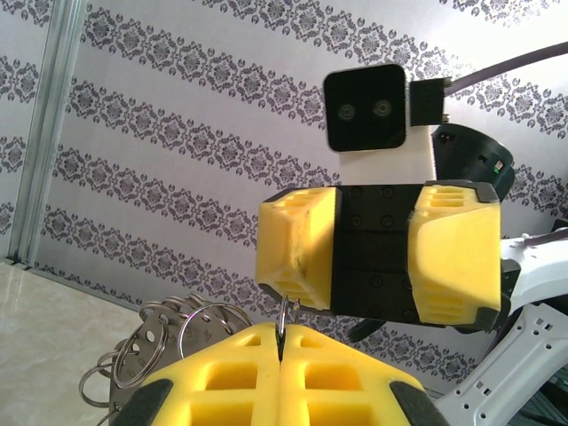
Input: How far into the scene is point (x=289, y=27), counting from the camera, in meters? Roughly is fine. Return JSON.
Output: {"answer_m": 0.62}
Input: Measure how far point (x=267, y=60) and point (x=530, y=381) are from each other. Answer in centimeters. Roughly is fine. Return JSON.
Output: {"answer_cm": 61}
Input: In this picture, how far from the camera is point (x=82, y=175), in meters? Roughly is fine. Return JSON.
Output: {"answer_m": 0.71}
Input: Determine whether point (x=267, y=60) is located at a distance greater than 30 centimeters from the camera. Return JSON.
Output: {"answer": true}
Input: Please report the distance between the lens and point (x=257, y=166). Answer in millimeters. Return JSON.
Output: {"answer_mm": 678}
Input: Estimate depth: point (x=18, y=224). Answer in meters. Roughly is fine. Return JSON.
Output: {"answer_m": 0.71}
